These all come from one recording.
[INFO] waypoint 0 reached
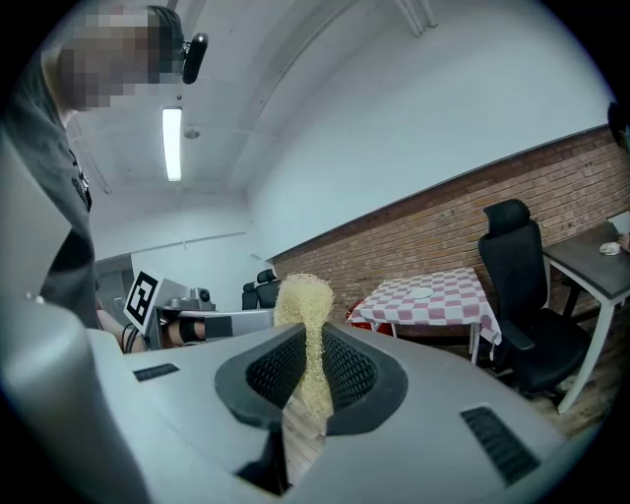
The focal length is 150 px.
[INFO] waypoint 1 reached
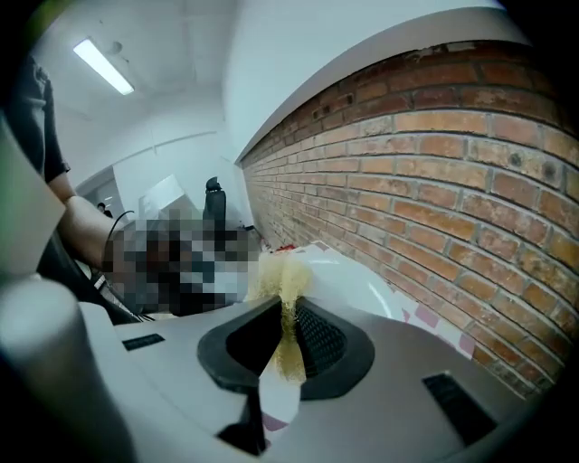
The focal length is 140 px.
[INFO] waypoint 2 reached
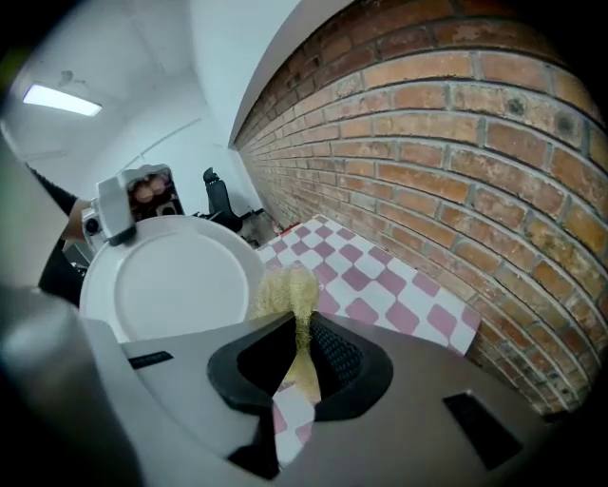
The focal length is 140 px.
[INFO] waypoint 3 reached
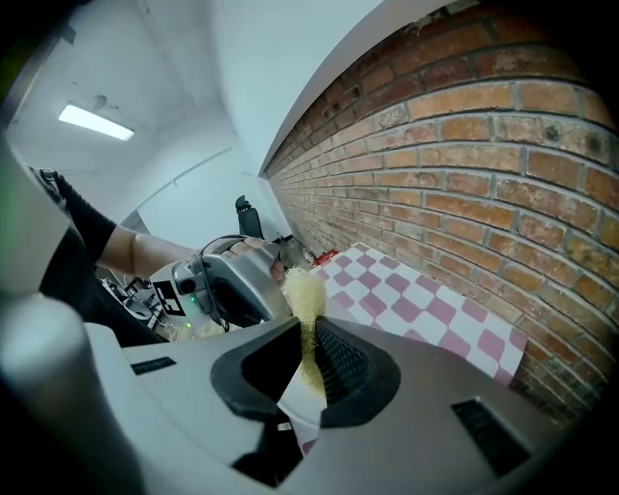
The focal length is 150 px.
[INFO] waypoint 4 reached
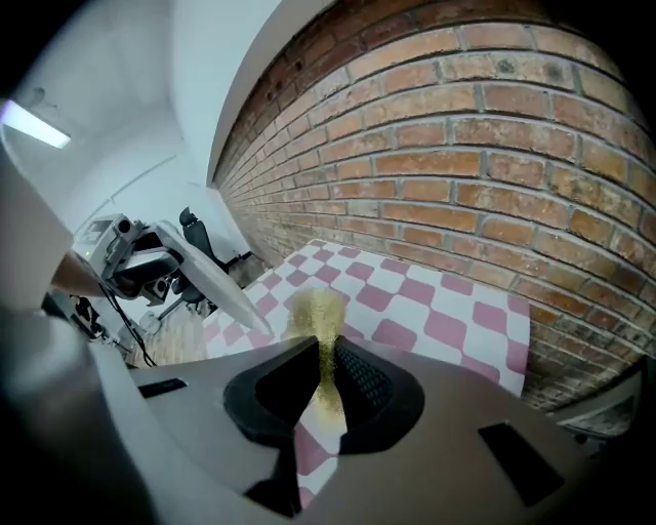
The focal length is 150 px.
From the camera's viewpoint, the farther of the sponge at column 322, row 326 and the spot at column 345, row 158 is the spot at column 345, row 158.
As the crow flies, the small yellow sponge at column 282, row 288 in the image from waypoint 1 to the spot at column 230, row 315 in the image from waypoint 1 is 5 cm.
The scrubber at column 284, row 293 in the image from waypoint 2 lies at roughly 11 cm from the camera.
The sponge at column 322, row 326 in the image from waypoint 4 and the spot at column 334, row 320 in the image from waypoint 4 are 1 cm apart.
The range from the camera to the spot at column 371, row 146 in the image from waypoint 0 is 110 cm.
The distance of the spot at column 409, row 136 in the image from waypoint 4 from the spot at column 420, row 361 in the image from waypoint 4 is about 37 cm.
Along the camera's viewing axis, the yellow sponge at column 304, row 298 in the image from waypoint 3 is 10 cm out.
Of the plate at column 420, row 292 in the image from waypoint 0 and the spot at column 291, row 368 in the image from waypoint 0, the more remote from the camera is the plate at column 420, row 292 in the image from waypoint 0.
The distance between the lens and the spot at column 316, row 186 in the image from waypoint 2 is 68 cm.
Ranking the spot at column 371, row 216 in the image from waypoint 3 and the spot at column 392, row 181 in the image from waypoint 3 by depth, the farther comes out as the spot at column 371, row 216 in the image from waypoint 3.
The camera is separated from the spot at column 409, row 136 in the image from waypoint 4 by 24 cm.
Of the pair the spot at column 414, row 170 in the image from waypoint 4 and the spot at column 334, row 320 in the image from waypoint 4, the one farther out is the spot at column 414, row 170 in the image from waypoint 4.
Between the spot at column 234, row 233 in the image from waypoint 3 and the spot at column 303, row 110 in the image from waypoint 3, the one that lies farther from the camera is the spot at column 234, row 233 in the image from waypoint 3.
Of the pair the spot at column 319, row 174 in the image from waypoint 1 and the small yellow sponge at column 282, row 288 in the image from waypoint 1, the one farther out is the spot at column 319, row 174 in the image from waypoint 1.
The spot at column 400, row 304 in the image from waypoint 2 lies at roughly 33 cm from the camera.
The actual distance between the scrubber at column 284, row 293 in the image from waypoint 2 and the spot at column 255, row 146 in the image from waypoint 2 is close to 152 cm.
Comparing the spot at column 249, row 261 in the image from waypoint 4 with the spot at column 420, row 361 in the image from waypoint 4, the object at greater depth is the spot at column 249, row 261 in the image from waypoint 4.
